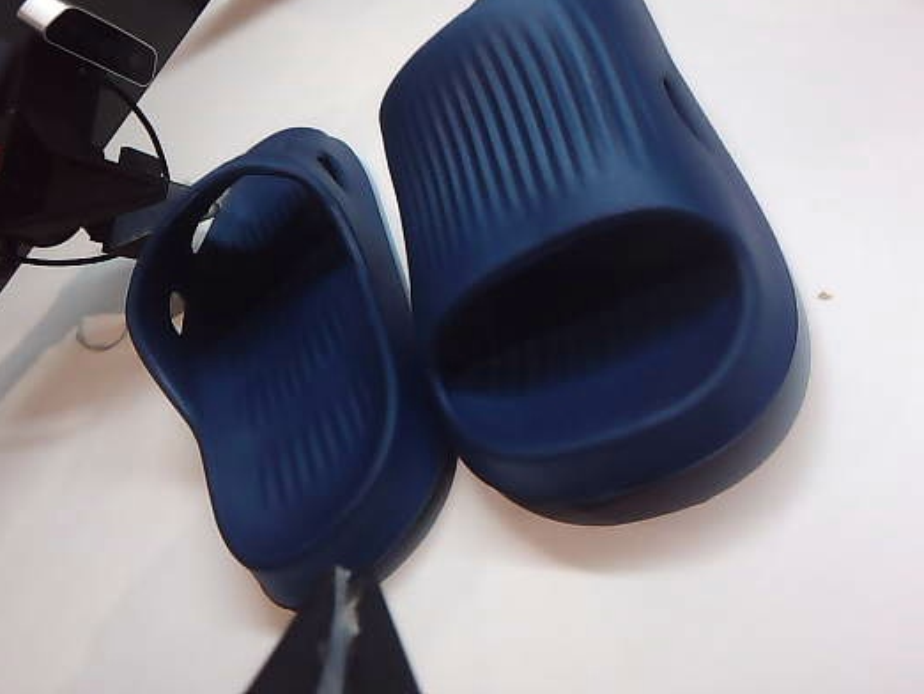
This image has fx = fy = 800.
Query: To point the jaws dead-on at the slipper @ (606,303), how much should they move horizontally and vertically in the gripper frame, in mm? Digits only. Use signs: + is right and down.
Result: (+57, +45)
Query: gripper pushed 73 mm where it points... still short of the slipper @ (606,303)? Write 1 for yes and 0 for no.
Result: 1
